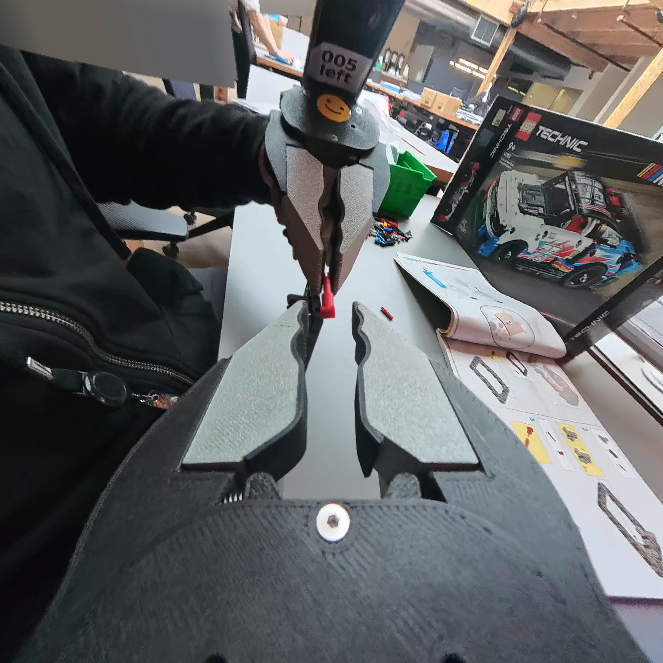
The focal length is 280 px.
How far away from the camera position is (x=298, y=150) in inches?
7.36

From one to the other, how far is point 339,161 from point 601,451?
0.41 meters

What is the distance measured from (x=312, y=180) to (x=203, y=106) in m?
0.20

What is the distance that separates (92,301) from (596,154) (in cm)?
63.6

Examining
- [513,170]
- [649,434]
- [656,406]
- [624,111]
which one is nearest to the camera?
[649,434]

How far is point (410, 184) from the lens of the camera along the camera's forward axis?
0.62 m

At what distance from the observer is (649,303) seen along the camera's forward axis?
14.44 inches

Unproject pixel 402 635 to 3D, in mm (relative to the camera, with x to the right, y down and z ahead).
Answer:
(10, 42, 38)

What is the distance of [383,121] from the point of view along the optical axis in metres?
0.66

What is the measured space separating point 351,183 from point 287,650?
0.696 feet

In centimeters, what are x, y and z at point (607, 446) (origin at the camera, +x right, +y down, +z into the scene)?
(31.7, 13.2, 31.9)

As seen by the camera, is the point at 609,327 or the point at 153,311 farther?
the point at 609,327

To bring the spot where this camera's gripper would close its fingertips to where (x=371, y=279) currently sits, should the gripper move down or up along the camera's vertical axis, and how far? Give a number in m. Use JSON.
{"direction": "up", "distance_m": 0.068}

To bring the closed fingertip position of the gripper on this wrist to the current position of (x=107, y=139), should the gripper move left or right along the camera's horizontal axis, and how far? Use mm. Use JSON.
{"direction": "left", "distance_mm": 229}

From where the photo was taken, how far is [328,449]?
235mm

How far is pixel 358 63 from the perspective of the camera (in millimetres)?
185

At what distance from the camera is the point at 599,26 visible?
4874 mm

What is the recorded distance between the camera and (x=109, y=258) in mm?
253

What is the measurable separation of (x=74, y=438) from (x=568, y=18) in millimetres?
8665

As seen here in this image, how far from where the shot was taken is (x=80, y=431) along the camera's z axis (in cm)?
19.1

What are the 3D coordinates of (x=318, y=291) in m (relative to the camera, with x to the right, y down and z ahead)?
(-0.008, -0.024, 0.169)

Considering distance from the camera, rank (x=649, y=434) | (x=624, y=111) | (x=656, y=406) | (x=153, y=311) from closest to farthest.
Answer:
(x=153, y=311) → (x=649, y=434) → (x=656, y=406) → (x=624, y=111)

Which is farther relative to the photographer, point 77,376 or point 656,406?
point 656,406

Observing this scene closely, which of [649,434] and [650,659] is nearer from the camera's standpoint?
[650,659]

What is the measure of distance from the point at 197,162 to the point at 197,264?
1226mm

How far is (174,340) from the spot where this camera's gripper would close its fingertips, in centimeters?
20.6

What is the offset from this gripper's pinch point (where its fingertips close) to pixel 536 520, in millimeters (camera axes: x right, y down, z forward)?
(40, 51, -99)
